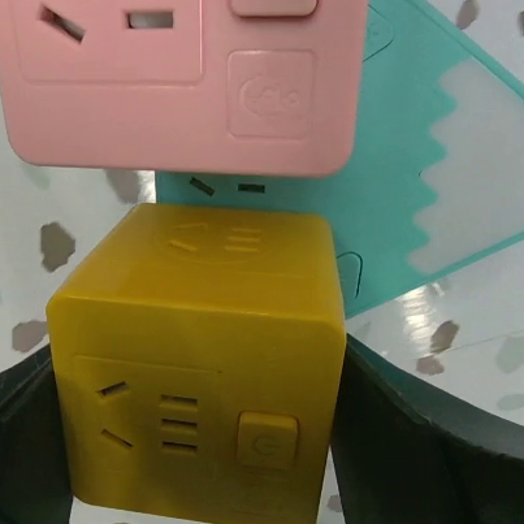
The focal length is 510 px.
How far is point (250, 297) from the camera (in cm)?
10.0
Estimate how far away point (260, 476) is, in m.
0.109
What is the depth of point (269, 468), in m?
0.108
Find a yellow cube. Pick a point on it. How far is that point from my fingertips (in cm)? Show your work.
Where the fingertips would meet: pixel (205, 338), depth: about 14.9 cm
Yellow cube: pixel (198, 324), depth: about 9.6 cm
Forward = object depth - fingertip depth = 9.6 - 14.9 = -5.3 cm
Right of the fingertips: about -0.1 cm
Down from the fingertips: about -0.9 cm
Straight-line distance = sqrt(forward^2 + right^2 + down^2) = sqrt((-5.3)^2 + (-0.1)^2 + (-0.9)^2) = 5.4 cm
